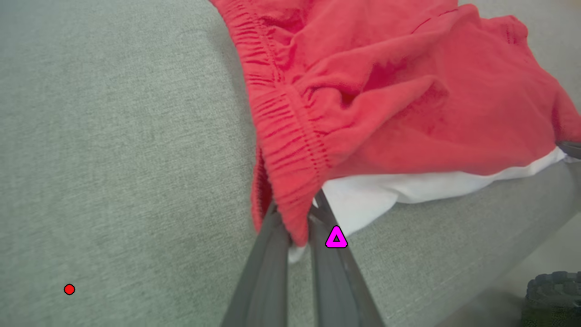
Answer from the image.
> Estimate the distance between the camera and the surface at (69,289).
0.084 m
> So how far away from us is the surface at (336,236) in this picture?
0.068 m
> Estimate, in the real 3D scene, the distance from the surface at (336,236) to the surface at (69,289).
0.109 m
